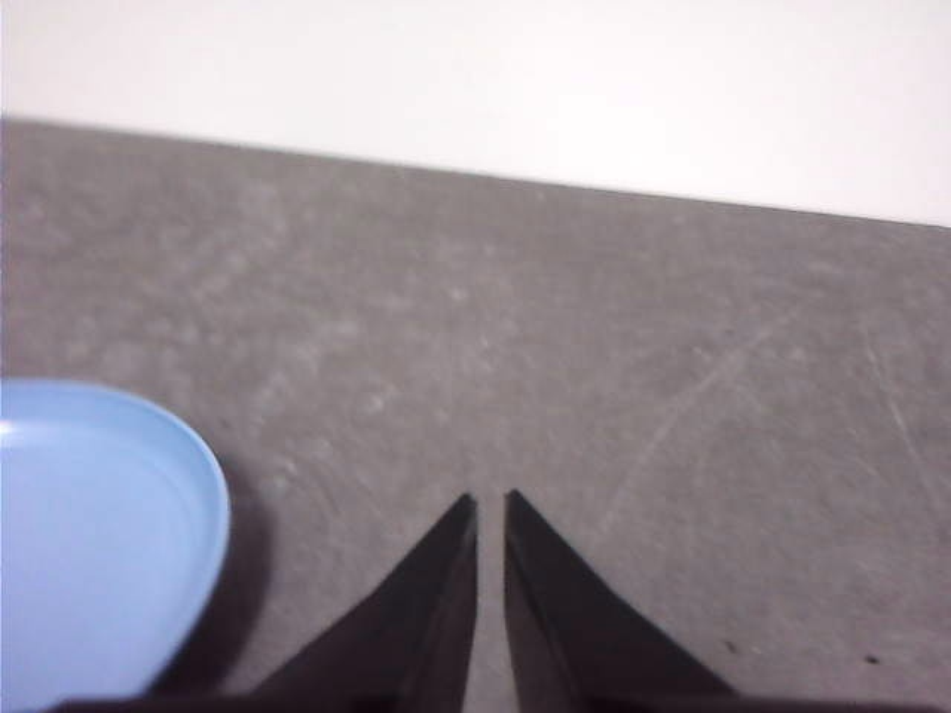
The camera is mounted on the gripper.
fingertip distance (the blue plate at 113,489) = 22.0 centimetres
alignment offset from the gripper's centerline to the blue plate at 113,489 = 15.5 centimetres left and 8.0 centimetres down
